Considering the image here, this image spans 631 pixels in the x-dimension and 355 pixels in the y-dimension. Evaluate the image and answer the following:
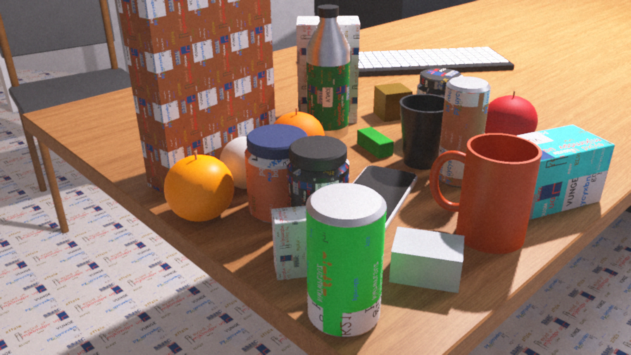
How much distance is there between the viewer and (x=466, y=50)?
49.03 inches

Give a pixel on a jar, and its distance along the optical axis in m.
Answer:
[268, 167], 0.615 m

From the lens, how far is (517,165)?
21.66 inches

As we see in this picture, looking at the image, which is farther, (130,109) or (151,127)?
(130,109)

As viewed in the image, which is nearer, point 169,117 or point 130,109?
point 169,117

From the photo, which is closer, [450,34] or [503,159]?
[503,159]

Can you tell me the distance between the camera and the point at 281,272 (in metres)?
0.56

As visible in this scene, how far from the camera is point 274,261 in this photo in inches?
22.92

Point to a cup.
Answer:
(421,129)

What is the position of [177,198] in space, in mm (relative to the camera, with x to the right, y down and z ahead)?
(-153, 24, 623)

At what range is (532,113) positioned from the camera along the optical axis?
0.80 metres

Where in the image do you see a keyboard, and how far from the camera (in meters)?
(431, 60), 1.175 meters

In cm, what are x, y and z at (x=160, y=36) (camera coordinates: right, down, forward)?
(-17.0, -15.5, 61.8)

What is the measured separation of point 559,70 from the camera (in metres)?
1.17

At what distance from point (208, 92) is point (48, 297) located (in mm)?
1369

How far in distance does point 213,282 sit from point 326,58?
119.4 cm

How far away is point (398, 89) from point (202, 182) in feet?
1.40

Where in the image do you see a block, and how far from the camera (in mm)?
[427, 259], 536 mm

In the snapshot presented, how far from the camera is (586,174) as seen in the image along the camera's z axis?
66.2 cm

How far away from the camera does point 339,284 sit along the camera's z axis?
46.1 centimetres

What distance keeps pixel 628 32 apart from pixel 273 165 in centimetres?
123.2
